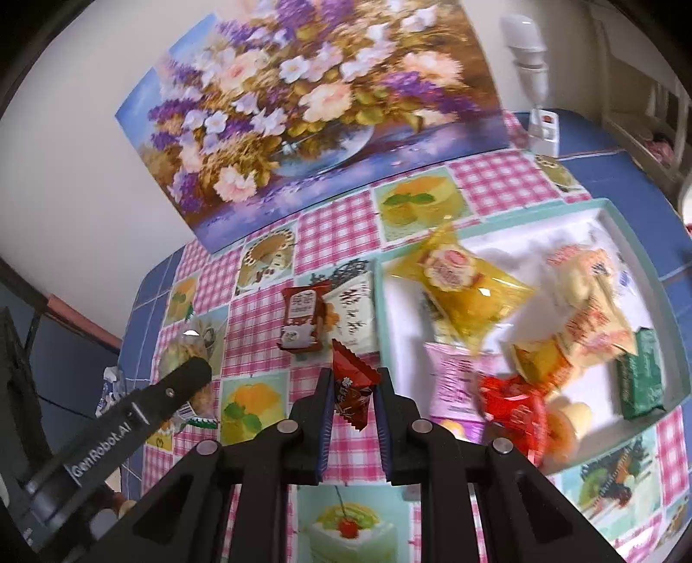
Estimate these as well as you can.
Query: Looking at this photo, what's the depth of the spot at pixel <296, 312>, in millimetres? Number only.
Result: 291
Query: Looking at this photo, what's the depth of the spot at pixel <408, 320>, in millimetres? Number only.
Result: 254
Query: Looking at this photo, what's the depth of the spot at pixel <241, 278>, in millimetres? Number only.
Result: 407
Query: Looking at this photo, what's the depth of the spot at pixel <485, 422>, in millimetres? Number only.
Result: 151
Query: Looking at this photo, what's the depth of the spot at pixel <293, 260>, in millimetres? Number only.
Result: 369
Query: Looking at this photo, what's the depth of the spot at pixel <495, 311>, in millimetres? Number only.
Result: 169
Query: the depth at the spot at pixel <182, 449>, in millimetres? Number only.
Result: 304
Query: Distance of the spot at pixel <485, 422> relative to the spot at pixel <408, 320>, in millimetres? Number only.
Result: 126
